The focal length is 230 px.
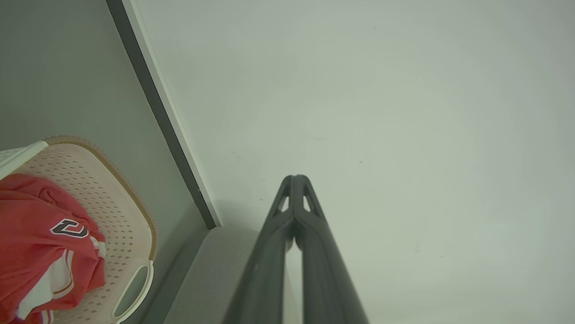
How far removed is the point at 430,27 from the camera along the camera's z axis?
503 millimetres

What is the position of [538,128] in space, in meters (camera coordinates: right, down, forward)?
(0.636, -0.088, 0.537)

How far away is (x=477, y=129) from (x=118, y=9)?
0.934 meters

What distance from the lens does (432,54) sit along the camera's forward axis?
0.526 metres

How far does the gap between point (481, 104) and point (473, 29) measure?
175 millimetres

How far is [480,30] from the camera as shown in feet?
1.579

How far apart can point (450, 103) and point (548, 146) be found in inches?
11.61

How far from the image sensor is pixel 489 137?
22.72 inches

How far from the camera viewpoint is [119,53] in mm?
553

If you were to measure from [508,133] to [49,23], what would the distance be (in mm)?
1027

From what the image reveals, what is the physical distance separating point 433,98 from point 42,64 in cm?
81.5

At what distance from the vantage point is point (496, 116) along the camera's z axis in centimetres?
54.9

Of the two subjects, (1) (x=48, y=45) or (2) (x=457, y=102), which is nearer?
(1) (x=48, y=45)

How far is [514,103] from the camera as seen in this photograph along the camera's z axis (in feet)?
1.729

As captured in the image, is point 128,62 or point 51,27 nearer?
point 51,27

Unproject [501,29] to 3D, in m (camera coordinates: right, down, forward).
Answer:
(0.459, -0.286, 0.470)

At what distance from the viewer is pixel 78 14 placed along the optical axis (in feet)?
1.478

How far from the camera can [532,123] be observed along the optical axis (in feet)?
1.758

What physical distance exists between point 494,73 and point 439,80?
120mm

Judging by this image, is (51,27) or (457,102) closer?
(51,27)

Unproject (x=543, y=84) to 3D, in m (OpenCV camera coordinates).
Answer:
(0.594, -0.183, 0.493)
